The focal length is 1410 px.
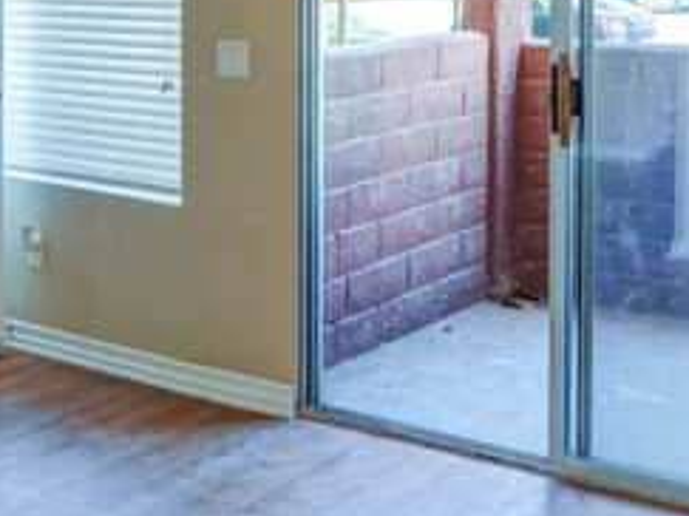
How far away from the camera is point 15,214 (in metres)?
5.01

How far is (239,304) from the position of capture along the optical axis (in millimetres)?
4435

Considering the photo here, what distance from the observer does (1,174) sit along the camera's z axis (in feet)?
16.2

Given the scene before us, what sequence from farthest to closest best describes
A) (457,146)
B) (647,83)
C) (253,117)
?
(457,146) > (253,117) > (647,83)

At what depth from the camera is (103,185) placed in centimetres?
476

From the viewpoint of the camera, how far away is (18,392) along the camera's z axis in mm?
4537

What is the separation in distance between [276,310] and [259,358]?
169mm

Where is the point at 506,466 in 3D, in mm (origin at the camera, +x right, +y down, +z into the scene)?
(440, 565, 3915)

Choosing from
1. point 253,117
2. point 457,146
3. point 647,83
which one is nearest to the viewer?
point 647,83

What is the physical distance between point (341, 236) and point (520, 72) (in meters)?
1.37

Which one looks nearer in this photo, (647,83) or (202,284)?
(647,83)

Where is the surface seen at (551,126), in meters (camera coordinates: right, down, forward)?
(0.55, -0.35, 3.74)

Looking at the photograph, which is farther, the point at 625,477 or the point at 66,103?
the point at 66,103

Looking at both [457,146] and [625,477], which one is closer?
[625,477]

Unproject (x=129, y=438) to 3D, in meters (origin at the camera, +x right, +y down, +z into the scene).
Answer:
(-0.62, 0.52, 4.13)

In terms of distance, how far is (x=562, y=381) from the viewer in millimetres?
3833

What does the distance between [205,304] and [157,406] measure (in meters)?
0.35

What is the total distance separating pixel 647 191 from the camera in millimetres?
3648

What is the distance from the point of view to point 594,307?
378 centimetres

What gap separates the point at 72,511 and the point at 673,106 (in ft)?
5.99

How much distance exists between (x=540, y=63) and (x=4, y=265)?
2.28m

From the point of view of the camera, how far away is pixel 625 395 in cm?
378

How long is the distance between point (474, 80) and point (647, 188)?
6.60 ft
